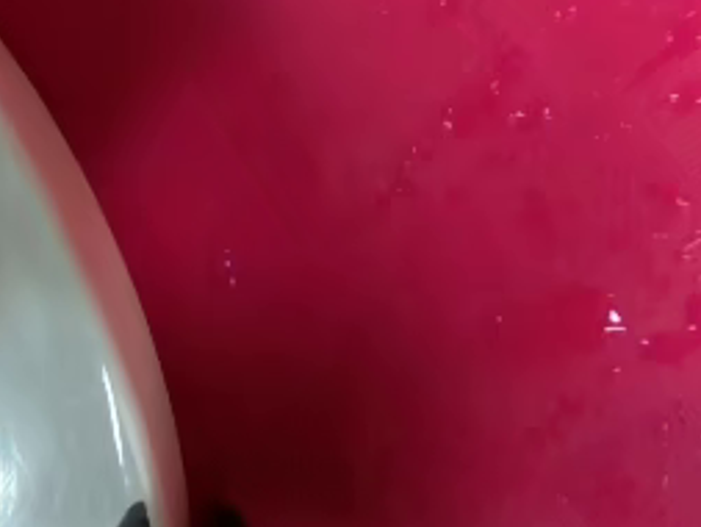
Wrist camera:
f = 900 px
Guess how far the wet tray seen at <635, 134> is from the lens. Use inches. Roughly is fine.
Roughly 3 inches.
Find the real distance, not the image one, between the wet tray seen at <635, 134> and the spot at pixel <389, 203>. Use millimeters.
Close to 21 millimeters.
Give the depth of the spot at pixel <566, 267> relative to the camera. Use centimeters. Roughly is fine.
8 centimeters.
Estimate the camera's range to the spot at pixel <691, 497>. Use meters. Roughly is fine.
Somewhere near 0.09 meters.
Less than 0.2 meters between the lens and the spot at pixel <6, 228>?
Yes
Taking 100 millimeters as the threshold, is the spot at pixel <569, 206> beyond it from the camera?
No
